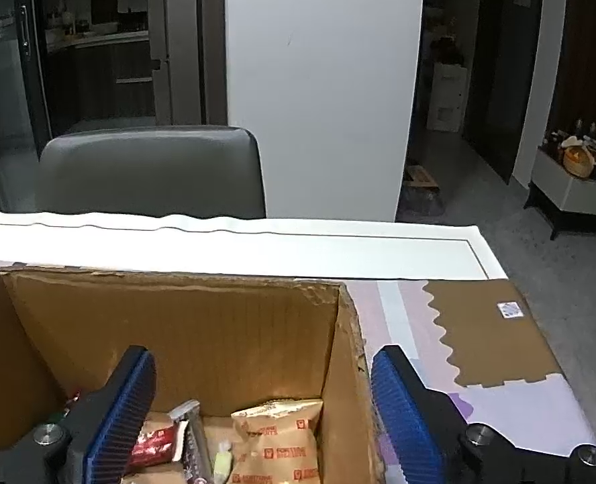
Prompt: What depth does the camera see the spot at pixel <441, 29> at?
Response: about 10.4 ft

Prompt: Of the two, the spot at pixel <137, 224> and the spot at pixel <353, 83>, which is closest to the camera?
Response: the spot at pixel <137, 224>

Prompt: Depth of the spot at pixel <121, 76> from the viewer?
Response: about 9.7 ft

Prompt: what's the real distance the spot at pixel <162, 78> to the spot at pixel <121, 76>
Response: about 6.2 ft

Prompt: Distance of the spot at pixel <162, 78> from the lens?
Response: about 4.7 ft

